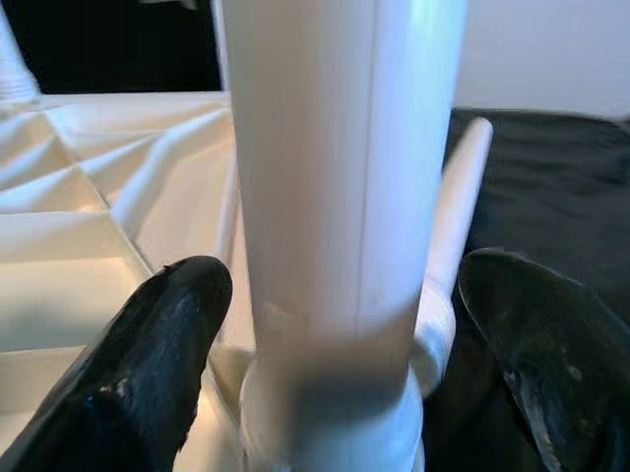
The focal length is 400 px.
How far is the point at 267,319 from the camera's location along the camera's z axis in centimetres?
7.2

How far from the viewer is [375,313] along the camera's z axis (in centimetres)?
6.8

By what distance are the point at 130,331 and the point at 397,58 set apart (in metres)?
0.057

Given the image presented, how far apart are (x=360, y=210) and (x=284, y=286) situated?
0.063 feet

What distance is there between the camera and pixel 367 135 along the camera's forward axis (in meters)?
0.053

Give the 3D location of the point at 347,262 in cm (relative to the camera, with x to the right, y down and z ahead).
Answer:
(0.5, 0.5, 6.2)

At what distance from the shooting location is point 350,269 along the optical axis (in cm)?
6.3

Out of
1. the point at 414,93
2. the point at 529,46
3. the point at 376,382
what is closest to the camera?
the point at 414,93

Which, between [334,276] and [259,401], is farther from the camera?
[259,401]

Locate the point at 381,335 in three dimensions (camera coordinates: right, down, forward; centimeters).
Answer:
(1.2, 1.8, 7.1)

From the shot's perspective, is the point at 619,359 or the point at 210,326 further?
the point at 210,326

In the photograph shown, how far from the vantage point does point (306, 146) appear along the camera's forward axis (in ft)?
0.180

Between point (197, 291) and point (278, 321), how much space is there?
0.062ft

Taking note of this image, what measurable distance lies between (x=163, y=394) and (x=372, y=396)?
38mm

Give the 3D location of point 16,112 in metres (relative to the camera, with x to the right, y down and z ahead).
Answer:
(-0.292, -0.119, 0.390)

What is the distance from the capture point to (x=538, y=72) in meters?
0.518

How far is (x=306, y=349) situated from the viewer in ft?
0.234

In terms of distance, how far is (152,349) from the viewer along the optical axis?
63 millimetres

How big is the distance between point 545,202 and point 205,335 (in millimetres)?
336

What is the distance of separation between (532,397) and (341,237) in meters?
0.044

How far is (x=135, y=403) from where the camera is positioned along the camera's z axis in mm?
58

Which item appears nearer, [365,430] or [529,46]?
[365,430]

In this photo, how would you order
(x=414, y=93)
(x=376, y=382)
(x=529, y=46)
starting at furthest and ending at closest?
(x=529, y=46) → (x=376, y=382) → (x=414, y=93)
